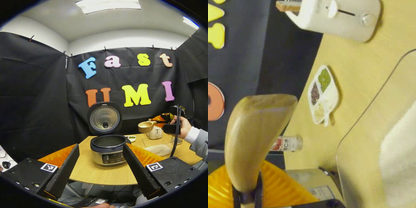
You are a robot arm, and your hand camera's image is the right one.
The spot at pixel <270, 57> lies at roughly 64 cm from the camera.
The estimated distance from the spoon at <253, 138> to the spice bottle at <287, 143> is 56 cm.
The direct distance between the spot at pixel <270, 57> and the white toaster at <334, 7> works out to 43 cm.
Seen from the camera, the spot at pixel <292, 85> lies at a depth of 75 cm.
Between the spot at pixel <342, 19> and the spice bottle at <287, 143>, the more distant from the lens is the spice bottle at <287, 143>.
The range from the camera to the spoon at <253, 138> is 8 cm.
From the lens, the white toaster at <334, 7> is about 27 cm away.
